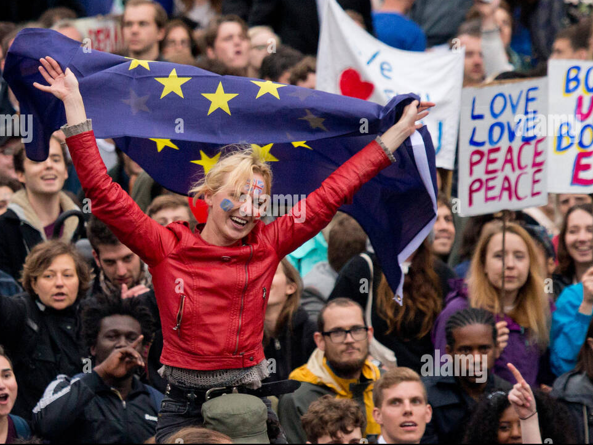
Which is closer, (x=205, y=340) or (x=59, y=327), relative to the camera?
(x=205, y=340)

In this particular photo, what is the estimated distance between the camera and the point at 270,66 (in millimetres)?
10966

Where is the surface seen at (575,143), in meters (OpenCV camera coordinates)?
(1.97, -0.56, 8.76)

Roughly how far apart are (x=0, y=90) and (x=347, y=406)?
4974 mm

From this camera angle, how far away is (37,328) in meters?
7.50

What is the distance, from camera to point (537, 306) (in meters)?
8.26

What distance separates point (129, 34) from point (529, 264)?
469 cm

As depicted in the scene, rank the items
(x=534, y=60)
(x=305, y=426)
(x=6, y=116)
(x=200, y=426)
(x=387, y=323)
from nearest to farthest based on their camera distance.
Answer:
(x=200, y=426) → (x=305, y=426) → (x=387, y=323) → (x=6, y=116) → (x=534, y=60)

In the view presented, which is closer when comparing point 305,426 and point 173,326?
point 173,326

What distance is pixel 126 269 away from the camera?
26.5 ft

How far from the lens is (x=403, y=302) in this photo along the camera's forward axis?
26.7ft

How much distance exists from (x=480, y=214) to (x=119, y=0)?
7255 millimetres

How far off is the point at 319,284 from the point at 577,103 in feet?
7.41

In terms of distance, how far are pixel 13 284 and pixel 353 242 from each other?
2.36 m

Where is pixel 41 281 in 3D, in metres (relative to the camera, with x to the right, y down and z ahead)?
(-1.58, 0.37, 7.61)

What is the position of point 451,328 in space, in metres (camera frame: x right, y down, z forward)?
(0.96, 0.66, 7.65)

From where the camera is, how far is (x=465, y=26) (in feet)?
38.9

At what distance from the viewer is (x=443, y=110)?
986cm

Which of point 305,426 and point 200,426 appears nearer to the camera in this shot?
point 200,426

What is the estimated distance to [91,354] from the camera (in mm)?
7388

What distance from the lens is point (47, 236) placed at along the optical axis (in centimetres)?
876

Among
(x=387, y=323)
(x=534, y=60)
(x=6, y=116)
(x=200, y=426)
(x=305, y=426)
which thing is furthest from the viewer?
(x=534, y=60)

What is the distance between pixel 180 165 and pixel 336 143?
0.87 meters
